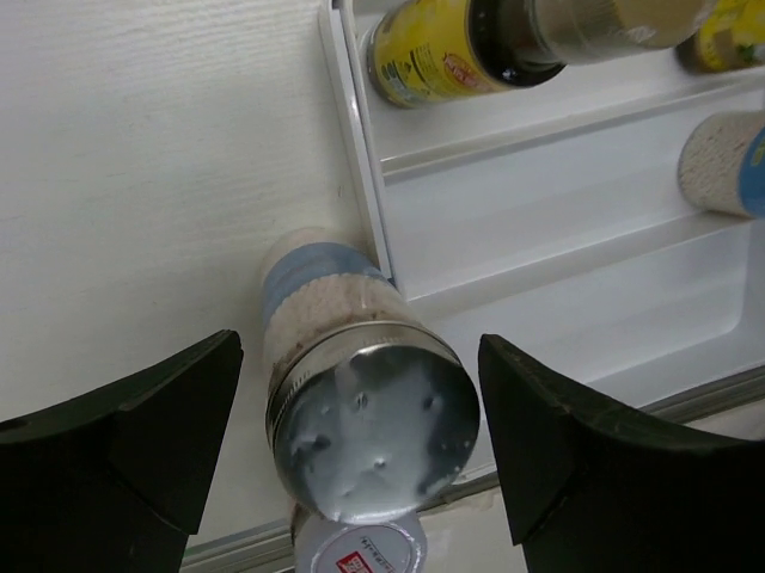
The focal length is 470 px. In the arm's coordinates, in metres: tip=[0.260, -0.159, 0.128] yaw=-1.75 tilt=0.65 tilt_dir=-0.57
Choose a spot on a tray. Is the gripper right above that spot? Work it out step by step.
Tray: at (562, 257)
Spot straight below the gripper: (356, 343)
Gap right in the image ~ 0.156 m
Gap up in the image ~ -0.004 m
Image right, in the arm's axes = (cos(yaw), sin(yaw)) = (cos(-1.75), sin(-1.75)) = (-0.178, -0.984)
Image up, in the arm's axes = (-sin(yaw), cos(yaw)) = (0.984, -0.178)
Move = gap right * image right + gap up * image up = 0.156 * (-0.178, -0.984) + (-0.004) * (0.984, -0.178) = (-0.032, -0.153) m
Target = tip + move = (0.260, -0.159) + (-0.032, -0.153) = (0.228, -0.312) m
Distance to move = sqrt((-0.032)**2 + (-0.153)**2) = 0.156 m
Lined up (within 0.02 m)? 0.156 >= 0.02, so no
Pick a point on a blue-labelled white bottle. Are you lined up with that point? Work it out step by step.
Blue-labelled white bottle: at (313, 293)
Spot straight below the gripper: (356, 343)
Gap right in the image ~ -0.011 m
Gap up in the image ~ 0.013 m
Image right, in the arm's axes = (cos(yaw), sin(yaw)) = (cos(-1.75), sin(-1.75)) = (-0.178, -0.984)
Image up, in the arm's axes = (-sin(yaw), cos(yaw)) = (0.984, -0.178)
Move = gap right * image right + gap up * image up = -0.011 * (-0.178, -0.984) + 0.013 * (0.984, -0.178) = (0.015, 0.009) m
Target = tip + move = (0.260, -0.159) + (0.015, 0.009) = (0.275, -0.150) m
Distance to move = sqrt(0.015**2 + 0.009**2) = 0.017 m
Lined up (within 0.02 m)? 0.017 < 0.02, so yes
